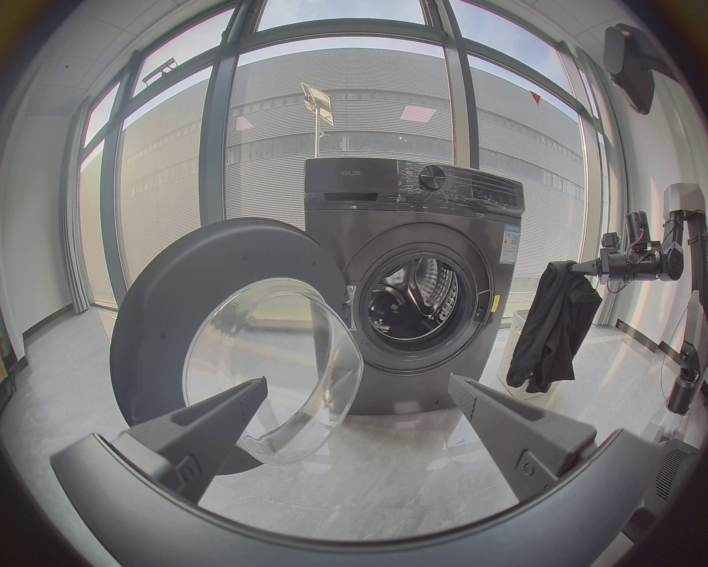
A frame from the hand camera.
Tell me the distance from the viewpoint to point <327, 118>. 87.4 cm.
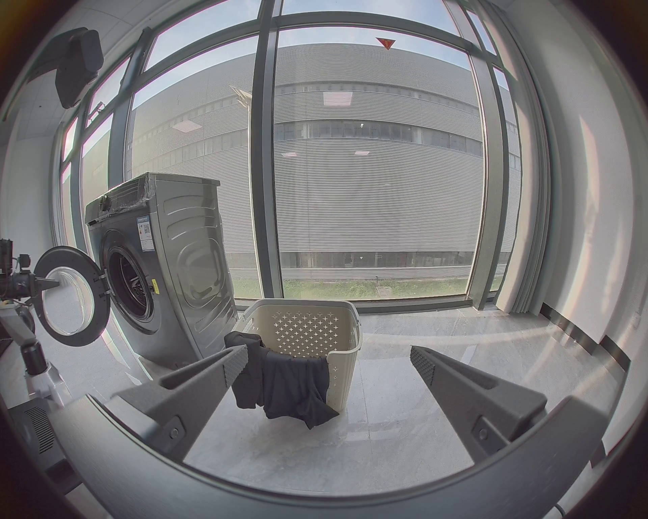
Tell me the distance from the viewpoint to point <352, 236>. 105.1 cm.
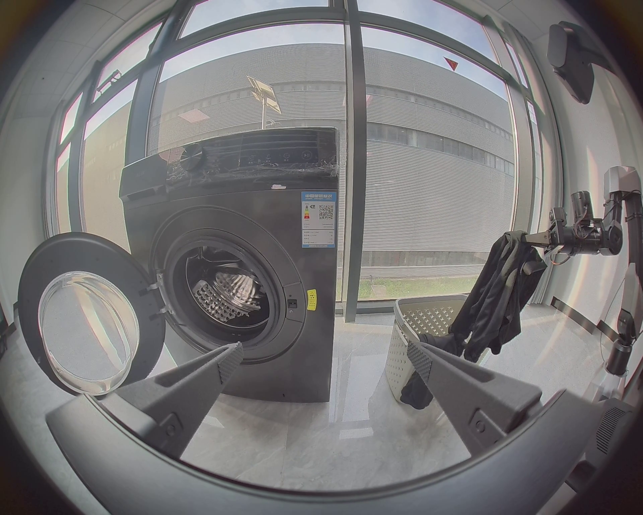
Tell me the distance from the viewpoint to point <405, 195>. 94.3 cm.
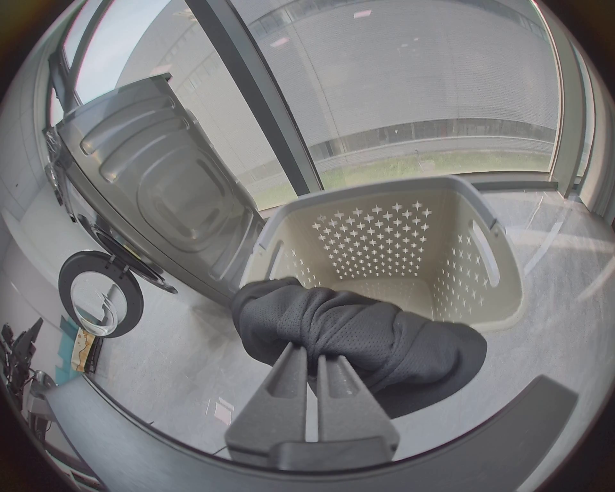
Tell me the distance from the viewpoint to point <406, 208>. 28.6 cm.
